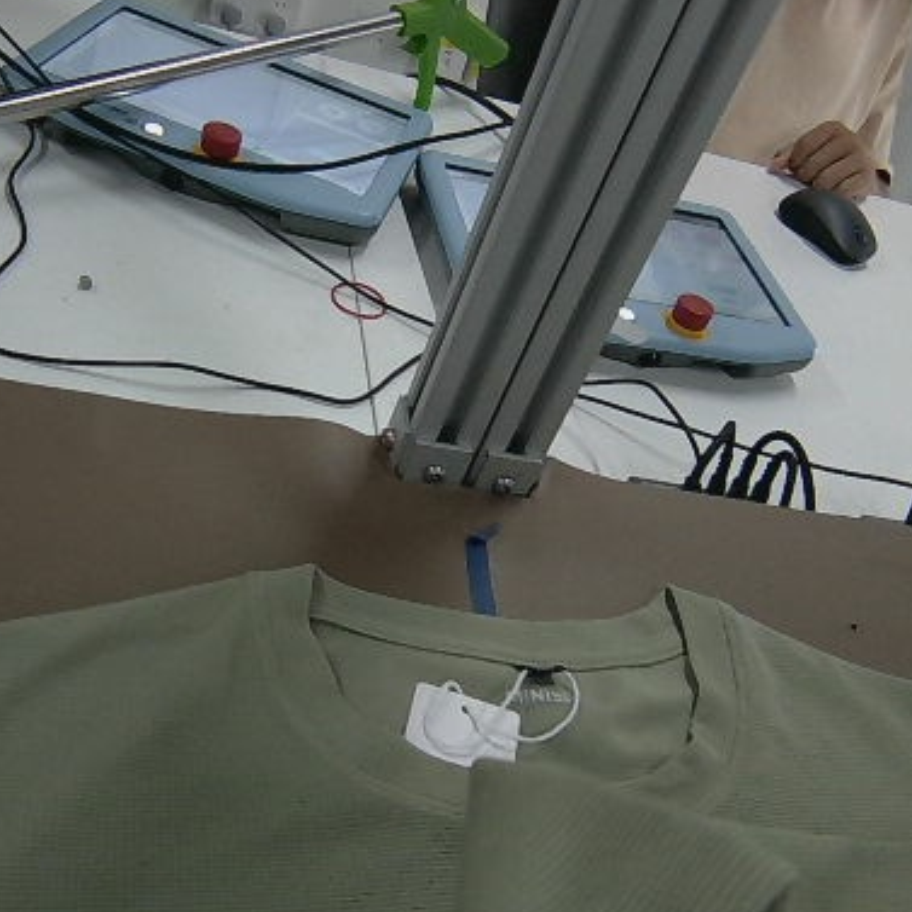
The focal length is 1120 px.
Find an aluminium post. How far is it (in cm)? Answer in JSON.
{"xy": [584, 211], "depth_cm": 41.8}
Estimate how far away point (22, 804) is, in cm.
35.5
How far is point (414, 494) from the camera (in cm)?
50.9
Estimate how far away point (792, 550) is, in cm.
55.2
